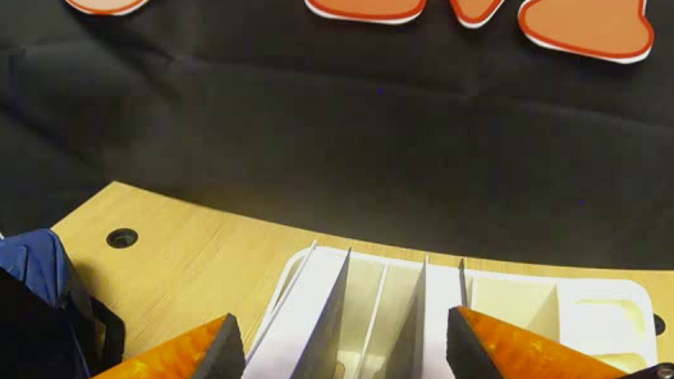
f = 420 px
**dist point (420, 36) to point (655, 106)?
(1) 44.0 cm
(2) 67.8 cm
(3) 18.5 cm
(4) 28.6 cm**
4

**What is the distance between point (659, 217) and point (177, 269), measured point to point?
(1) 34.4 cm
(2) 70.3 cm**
2

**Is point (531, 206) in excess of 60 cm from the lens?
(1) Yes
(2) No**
2

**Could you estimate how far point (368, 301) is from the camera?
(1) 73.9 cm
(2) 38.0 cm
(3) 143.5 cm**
2

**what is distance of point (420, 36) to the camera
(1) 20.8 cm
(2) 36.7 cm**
2

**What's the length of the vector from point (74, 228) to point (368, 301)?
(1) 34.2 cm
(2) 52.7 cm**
2

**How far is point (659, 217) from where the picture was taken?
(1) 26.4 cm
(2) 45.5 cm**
2

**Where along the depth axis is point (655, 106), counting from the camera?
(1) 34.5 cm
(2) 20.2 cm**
1

